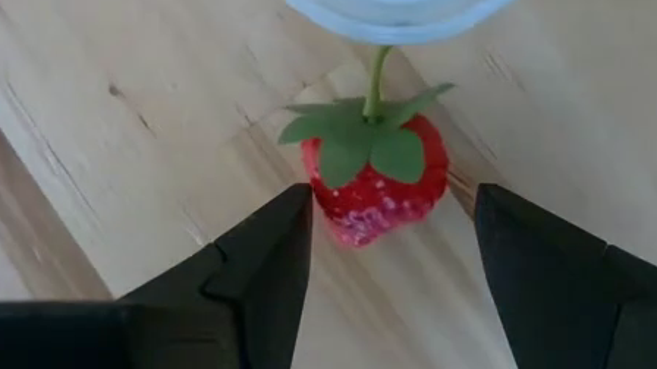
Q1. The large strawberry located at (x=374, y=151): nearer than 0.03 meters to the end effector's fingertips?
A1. Yep.

